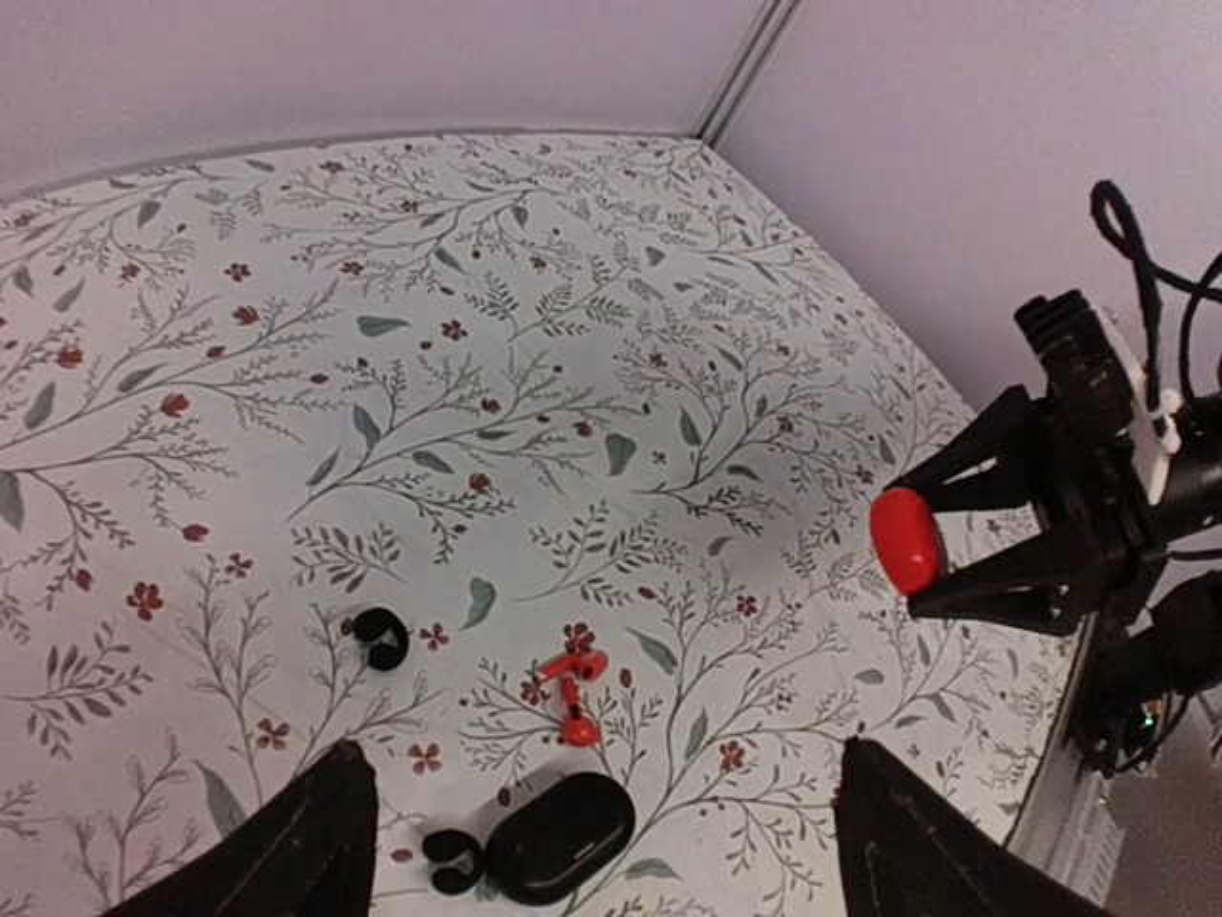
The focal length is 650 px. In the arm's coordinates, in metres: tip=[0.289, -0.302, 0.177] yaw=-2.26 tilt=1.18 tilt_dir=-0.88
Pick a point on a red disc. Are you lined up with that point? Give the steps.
Red disc: at (905, 533)
Spot straight below the gripper: (427, 842)
Offset right in the picture ≈ 0.143 m
Offset up in the picture ≈ 0.103 m
Picture right, in the arm's axes = (cos(yaw), sin(yaw)) = (cos(-2.26), sin(-2.26)) = (-0.636, -0.772)
Picture up, in the arm's axes = (-sin(yaw), cos(yaw)) = (0.772, -0.636)
Move = offset right × picture right + offset up × picture up = 0.143 × (-0.636, -0.772) + 0.103 × (0.772, -0.636) = (-0.011, -0.176) m
Target = tip + move = (0.289, -0.302) + (-0.011, -0.176) = (0.278, -0.478) m
Length of the move = √((-0.011)² + (-0.176)²) = 0.176 m
Lined up (within 0.02 m)? 0.176 ≥ 0.02, so no
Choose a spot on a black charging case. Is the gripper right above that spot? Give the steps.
Black charging case: at (575, 830)
Spot straight below the gripper: (427, 842)
Offset right in the picture ≈ 0.053 m
Offset up in the picture ≈ 0.009 m
Picture right, in the arm's axes = (cos(yaw), sin(yaw)) = (cos(-2.26), sin(-2.26)) = (-0.636, -0.772)
Picture up, in the arm's axes = (-sin(yaw), cos(yaw)) = (0.772, -0.636)
Move = offset right × picture right + offset up × picture up = 0.053 × (-0.636, -0.772) + 0.009 × (0.772, -0.636) = (-0.027, -0.047) m
Target = tip + move = (0.289, -0.302) + (-0.027, -0.047) = (0.262, -0.349) m
Length of the move = √((-0.027)² + (-0.047)²) = 0.054 m
Lined up (within 0.02 m)? 0.054 ≥ 0.02, so no
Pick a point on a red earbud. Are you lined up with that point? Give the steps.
Red earbud: at (579, 730)
Spot straight below the gripper: (427, 842)
Offset right in the picture ≈ 0.059 m
Offset up in the picture ≈ 0.054 m
Picture right, in the arm's axes = (cos(yaw), sin(yaw)) = (cos(-2.26), sin(-2.26)) = (-0.636, -0.772)
Picture up, in the arm's axes = (-sin(yaw), cos(yaw)) = (0.772, -0.636)
Move = offset right × picture right + offset up × picture up = 0.059 × (-0.636, -0.772) + 0.054 × (0.772, -0.636) = (0.004, -0.080) m
Target = tip + move = (0.289, -0.302) + (0.004, -0.080) = (0.293, -0.382) m
Length of the move = √(0.004² + (-0.080)²) = 0.080 m
Lined up (within 0.02 m)? 0.080 ≥ 0.02, so no
